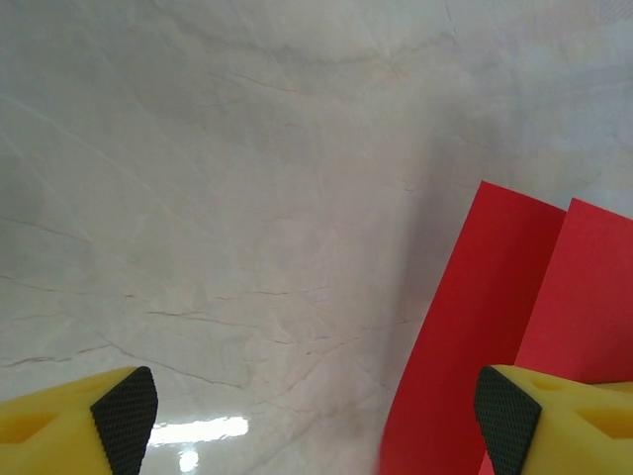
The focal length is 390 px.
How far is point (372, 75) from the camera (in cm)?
20.3
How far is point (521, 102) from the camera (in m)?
0.314
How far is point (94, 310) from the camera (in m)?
0.130
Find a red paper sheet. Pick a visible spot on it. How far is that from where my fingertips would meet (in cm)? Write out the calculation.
Where the fingertips would meet: at (314, 385), depth: about 9.3 cm
Red paper sheet: at (480, 311), depth: about 19.8 cm
Forward = object depth - fingertip depth = 19.8 - 9.3 = 10.5 cm
Right of the fingertips: about 8.6 cm
Down from the fingertips: about 0.2 cm
Distance = sqrt(forward^2 + right^2 + down^2) = sqrt(10.5^2 + 8.6^2 + 0.2^2) = 13.6 cm
